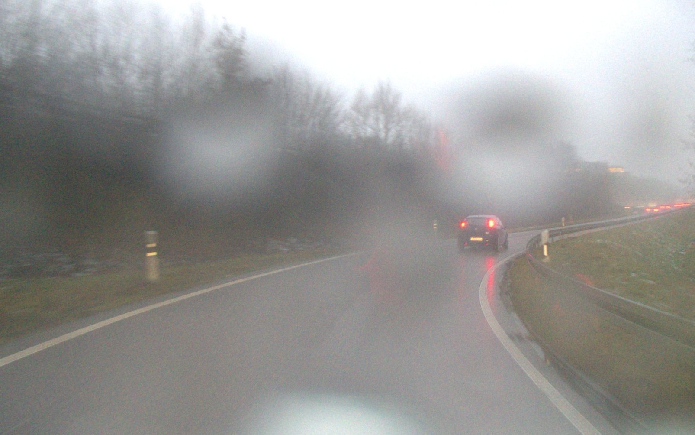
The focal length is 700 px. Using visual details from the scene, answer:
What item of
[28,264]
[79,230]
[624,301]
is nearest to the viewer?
[624,301]

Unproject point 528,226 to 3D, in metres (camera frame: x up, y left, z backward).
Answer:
(-0.16, -3.29, -12.70)

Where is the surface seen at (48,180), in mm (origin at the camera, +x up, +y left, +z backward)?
(1037, 8749, -20383)

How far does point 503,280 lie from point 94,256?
40.7 ft

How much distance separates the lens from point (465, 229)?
28.3 meters

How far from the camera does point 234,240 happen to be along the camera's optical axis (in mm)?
29175

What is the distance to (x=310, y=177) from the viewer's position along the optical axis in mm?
39656

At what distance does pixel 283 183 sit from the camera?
36165mm

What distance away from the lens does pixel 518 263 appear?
12.7 meters

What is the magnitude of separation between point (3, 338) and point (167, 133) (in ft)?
72.0

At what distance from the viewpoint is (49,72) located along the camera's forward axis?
2005cm

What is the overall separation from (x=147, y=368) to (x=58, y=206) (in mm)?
16169

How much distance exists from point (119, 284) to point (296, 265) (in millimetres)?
6995

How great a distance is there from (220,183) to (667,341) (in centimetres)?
2280

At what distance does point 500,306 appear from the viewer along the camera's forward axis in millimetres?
12037

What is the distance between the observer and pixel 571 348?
800 cm

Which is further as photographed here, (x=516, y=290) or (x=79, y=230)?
(x=79, y=230)

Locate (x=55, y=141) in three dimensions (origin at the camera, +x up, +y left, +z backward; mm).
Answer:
(2159, 8744, -20889)

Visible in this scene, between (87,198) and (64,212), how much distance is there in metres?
1.74

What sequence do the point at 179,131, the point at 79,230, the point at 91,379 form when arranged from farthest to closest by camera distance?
the point at 179,131 → the point at 79,230 → the point at 91,379

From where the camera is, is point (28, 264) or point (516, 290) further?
point (28, 264)

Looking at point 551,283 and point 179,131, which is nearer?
point 551,283

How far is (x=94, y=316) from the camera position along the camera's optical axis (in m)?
8.99
